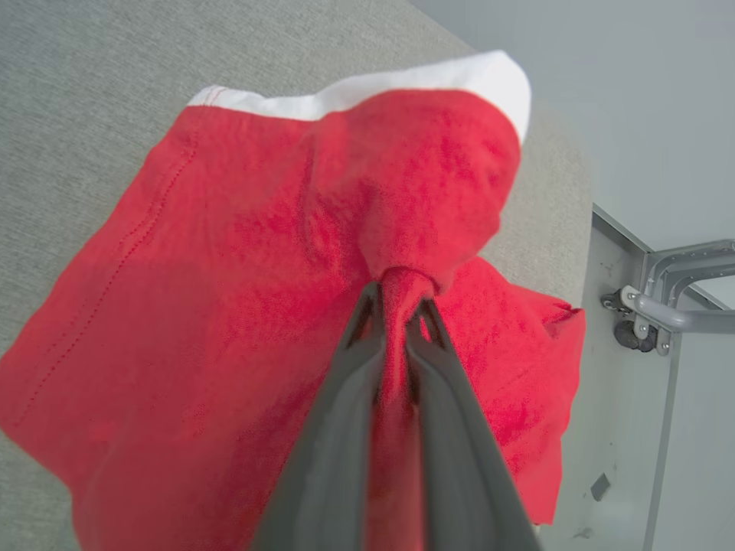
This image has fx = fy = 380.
Question: Of the spot at [543, 292] and the spot at [626, 113], which lies nearer to the camera?
Options: the spot at [543, 292] | the spot at [626, 113]
Answer: the spot at [543, 292]

Question: Of the spot at [3, 306] and the spot at [207, 47], which lies nearer to the camera?
Options: the spot at [207, 47] | the spot at [3, 306]
Answer: the spot at [3, 306]

Question: Depth to the spot at [27, 295], please.
Options: 16.2 centimetres | 5.8 centimetres | 11.5 centimetres | 8.2 centimetres
Answer: 16.2 centimetres

Question: How long would a straight line from the spot at [3, 306] to the spot at [27, 295] be?
Answer: 0.9 centimetres

Question: What is the depth value of the spot at [126, 167]?
Options: 18.0 centimetres | 33.2 centimetres | 9.8 centimetres
Answer: 18.0 centimetres

